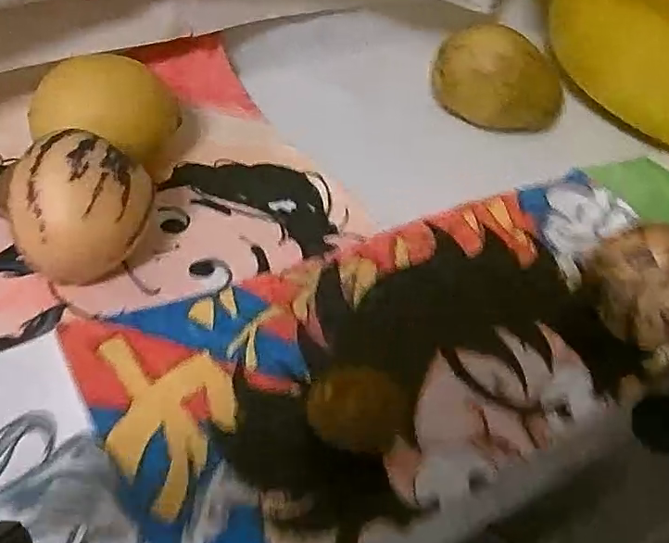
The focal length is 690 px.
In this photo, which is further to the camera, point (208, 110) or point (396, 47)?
point (396, 47)

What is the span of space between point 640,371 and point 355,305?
11.6 cm

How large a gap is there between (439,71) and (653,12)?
118 millimetres

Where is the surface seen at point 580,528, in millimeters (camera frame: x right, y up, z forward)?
(79, -78, 195)

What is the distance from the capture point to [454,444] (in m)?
0.21

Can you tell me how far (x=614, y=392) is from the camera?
239 millimetres

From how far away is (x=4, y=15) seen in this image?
0.26 meters

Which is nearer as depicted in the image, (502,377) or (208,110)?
(502,377)

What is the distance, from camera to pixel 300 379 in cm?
22.4

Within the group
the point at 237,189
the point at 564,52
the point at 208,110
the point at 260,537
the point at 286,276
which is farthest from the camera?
the point at 564,52

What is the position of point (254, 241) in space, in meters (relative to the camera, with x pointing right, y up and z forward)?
(-0.031, 0.012, 0.271)

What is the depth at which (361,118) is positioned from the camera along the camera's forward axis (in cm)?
34.8

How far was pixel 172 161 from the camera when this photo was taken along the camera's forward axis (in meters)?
0.30

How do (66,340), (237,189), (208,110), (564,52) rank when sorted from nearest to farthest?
(66,340)
(237,189)
(208,110)
(564,52)

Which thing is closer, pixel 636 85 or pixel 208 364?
pixel 208 364

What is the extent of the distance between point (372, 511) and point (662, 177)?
270 mm

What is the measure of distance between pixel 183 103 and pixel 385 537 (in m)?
0.23

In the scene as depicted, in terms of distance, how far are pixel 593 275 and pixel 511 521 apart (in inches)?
4.07

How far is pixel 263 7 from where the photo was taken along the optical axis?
0.34 meters

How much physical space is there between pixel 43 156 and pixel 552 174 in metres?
0.24

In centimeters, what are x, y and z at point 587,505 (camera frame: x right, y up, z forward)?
(8.3, -7.2, 20.0)

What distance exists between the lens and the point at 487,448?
213mm

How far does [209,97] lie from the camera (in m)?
0.34
